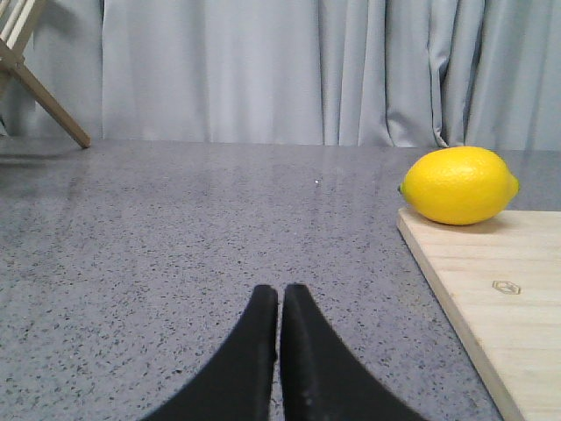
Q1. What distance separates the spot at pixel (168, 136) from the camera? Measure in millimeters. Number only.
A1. 732

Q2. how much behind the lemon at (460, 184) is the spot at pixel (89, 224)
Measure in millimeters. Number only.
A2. 68

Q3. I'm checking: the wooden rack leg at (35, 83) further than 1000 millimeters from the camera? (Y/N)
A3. N

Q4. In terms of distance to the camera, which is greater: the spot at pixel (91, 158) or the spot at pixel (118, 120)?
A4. spot at pixel (118, 120)

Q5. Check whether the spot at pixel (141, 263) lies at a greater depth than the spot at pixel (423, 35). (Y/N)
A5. N

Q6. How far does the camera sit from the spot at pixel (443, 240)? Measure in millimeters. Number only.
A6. 347

